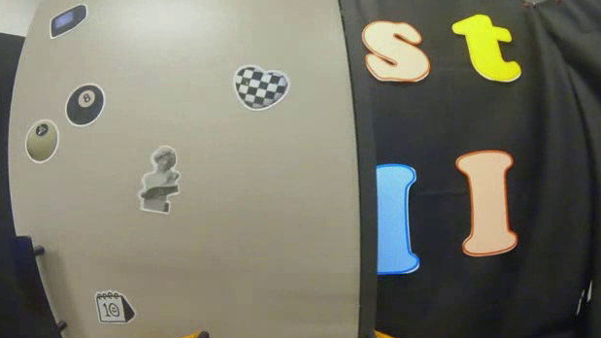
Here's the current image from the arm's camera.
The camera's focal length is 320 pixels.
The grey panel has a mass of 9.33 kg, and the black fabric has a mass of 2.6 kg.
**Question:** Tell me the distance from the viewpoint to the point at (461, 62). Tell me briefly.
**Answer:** 31.4 inches from the camera.

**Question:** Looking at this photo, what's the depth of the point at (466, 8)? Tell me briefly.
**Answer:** 32.4 inches, roughly.

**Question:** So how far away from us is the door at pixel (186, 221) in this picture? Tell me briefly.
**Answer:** Roughly 11.5 inches.

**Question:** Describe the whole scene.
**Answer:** A large pale grey panel with several stickers on it fills the left and middle of the view. To its right, colourful cut-out letters are attached to a black fabric backdrop. Small bits of yellow-orange show at the bottom edge.

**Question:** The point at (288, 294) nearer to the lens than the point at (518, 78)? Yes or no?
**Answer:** yes

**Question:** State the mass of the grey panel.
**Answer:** 9.33 kg.

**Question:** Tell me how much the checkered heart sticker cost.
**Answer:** I can't tell its price from the photo.

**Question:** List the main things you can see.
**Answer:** There is a pale grey panel, several stickers including a checkered heart and a calendar, large colourful letters and a black curtain-like fabric.

